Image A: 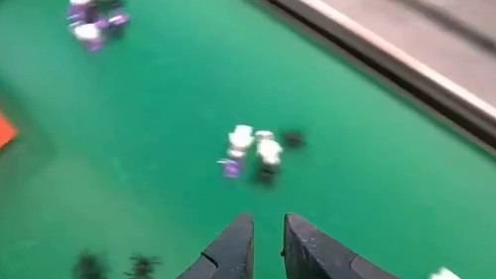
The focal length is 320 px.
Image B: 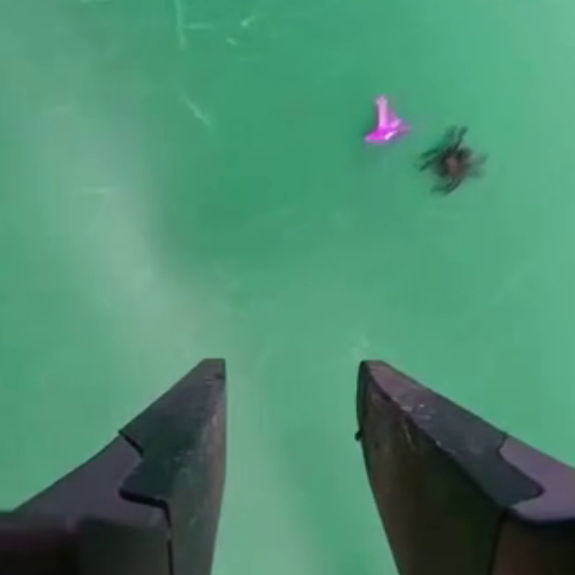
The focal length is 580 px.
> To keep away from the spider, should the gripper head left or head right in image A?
right
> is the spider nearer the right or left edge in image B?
right
